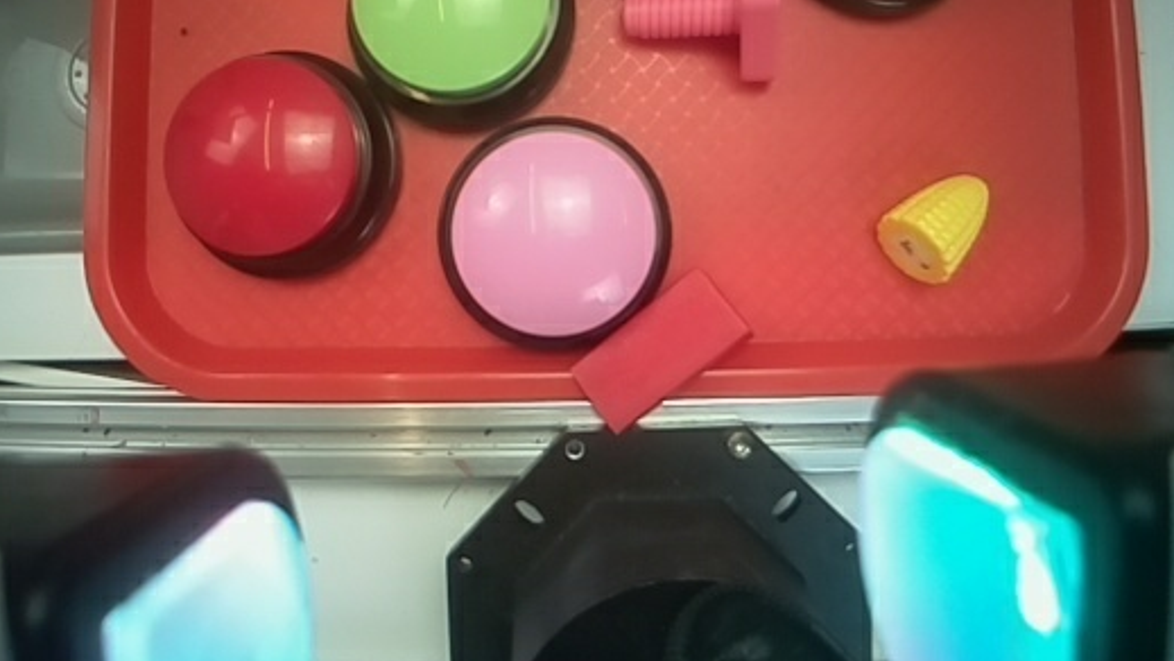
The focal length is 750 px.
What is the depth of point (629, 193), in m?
0.263
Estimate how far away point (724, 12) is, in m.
0.273
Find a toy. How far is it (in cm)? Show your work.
Position in the image: (937, 232)
Edges: (896, 267), (982, 181)
Span in the image = sqrt((982 - 896)^2 + (267 - 181)^2) = 122 px
Actual span ≈ 4.6 cm
Distance = focal length * actual span / span in the image = 750 * 4.6 / 122 = 28.3 cm
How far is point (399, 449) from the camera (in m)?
0.284
